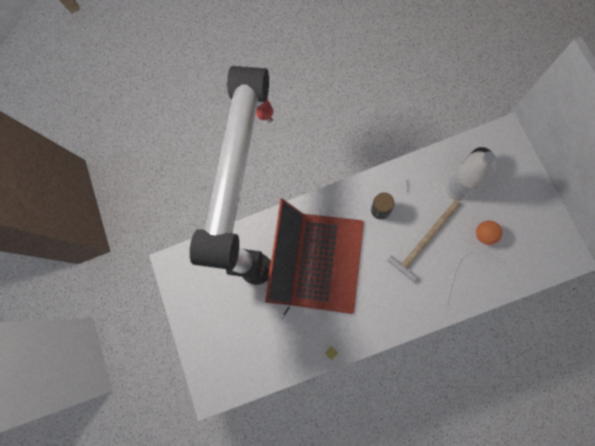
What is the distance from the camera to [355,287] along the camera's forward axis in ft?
4.63

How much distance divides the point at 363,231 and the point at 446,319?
39.2cm

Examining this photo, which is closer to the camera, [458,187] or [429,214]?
[458,187]

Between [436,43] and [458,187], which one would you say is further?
[436,43]

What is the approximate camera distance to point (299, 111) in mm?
2253

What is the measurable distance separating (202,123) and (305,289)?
1.28 meters

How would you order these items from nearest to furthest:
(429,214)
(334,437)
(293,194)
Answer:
(429,214) < (334,437) < (293,194)

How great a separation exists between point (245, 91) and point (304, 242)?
0.58 m

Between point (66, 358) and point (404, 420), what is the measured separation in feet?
4.98

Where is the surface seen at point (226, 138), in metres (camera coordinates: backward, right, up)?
(-1.036, -0.174, 0.206)

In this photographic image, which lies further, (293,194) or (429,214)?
(293,194)

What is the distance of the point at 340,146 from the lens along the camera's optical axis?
219.3cm

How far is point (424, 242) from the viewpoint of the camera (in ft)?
4.61

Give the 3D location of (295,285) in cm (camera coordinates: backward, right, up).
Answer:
(-143.3, -0.8, -21.3)

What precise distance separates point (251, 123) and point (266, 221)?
1.648 ft

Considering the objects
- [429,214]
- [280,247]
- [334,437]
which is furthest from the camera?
[334,437]

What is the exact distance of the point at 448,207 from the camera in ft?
4.69

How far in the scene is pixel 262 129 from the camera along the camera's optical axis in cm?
225.4

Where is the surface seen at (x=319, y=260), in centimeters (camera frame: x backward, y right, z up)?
(-144.1, 7.4, -12.8)

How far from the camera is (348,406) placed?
1.94 m

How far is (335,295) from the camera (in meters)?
1.41

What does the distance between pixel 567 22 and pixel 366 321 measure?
197.9cm

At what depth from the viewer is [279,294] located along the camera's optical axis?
132.3cm
